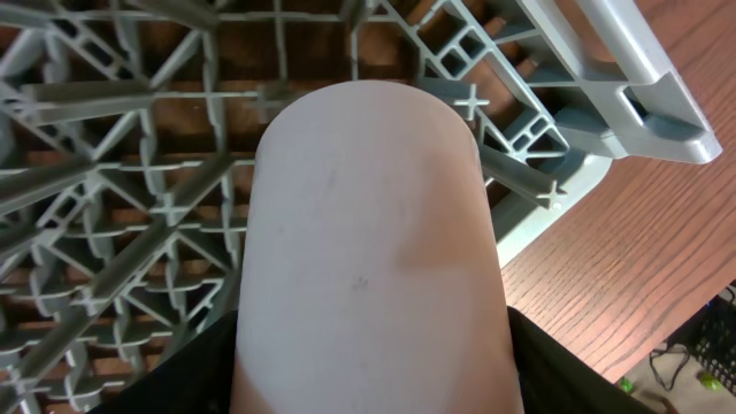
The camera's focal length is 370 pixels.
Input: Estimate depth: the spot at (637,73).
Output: Somewhere near 14.0 centimeters.
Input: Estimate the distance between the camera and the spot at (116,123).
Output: Its depth is about 20.2 centimeters.
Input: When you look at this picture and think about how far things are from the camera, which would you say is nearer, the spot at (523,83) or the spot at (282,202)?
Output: That's the spot at (282,202).
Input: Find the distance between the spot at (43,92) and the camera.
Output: It's 12.9 centimeters away.
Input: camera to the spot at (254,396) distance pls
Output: Its depth is about 7.1 centimeters.
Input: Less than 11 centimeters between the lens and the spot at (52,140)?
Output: no
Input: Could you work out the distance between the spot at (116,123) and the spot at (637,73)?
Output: 24.6 centimeters
